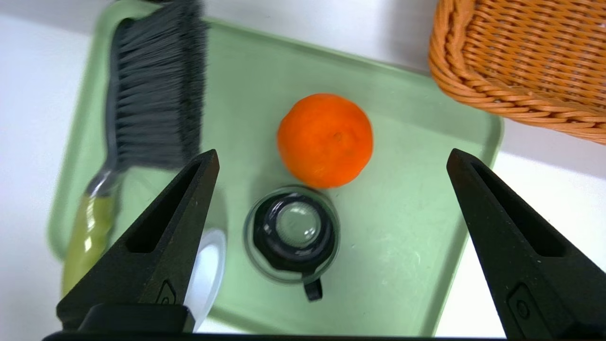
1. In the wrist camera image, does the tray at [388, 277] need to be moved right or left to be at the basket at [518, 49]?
Right
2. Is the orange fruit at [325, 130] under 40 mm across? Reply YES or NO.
NO
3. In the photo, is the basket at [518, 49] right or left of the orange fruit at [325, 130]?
Right
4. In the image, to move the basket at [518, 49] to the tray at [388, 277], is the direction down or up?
Down
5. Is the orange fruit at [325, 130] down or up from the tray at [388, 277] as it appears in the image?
Up
